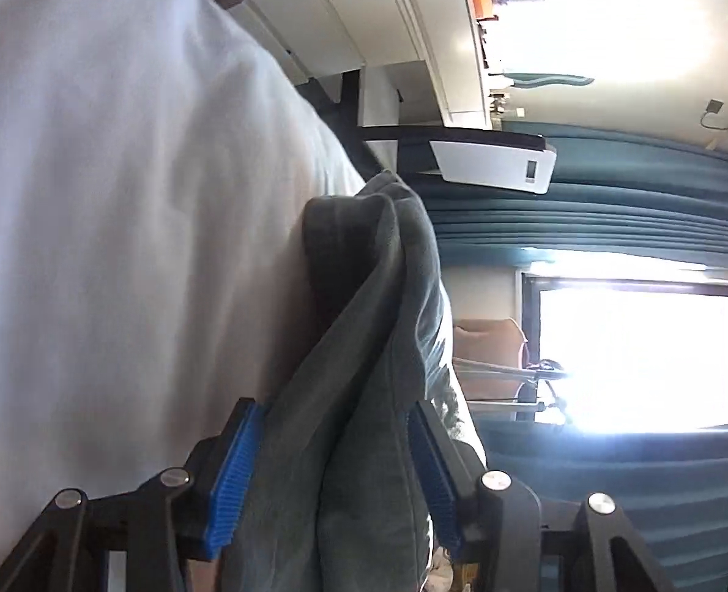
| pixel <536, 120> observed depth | 1.54 m |
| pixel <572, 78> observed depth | 1.16 m |
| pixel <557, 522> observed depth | 0.07 m |
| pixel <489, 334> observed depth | 1.48 m |
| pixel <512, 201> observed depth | 1.56 m |
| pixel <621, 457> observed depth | 1.23 m |
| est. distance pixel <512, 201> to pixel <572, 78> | 0.64 m |
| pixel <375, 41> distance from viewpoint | 0.78 m |
